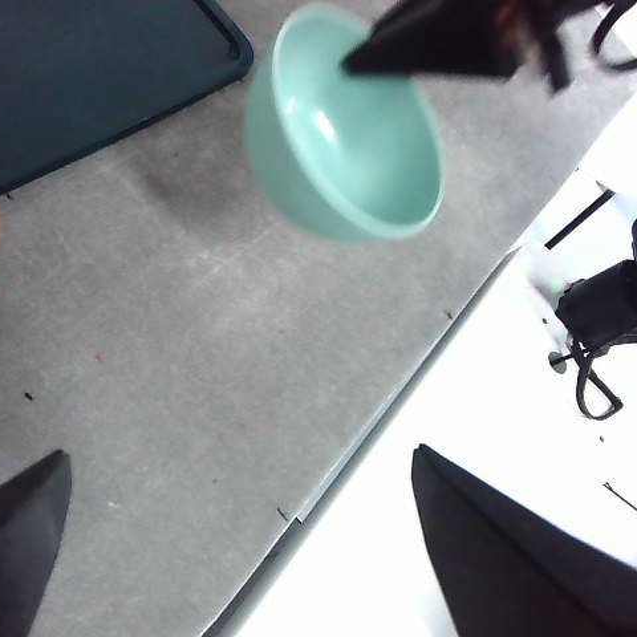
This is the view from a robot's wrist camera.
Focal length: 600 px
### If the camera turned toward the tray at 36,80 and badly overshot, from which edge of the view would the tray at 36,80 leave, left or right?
right

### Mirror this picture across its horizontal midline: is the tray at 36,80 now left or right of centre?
left

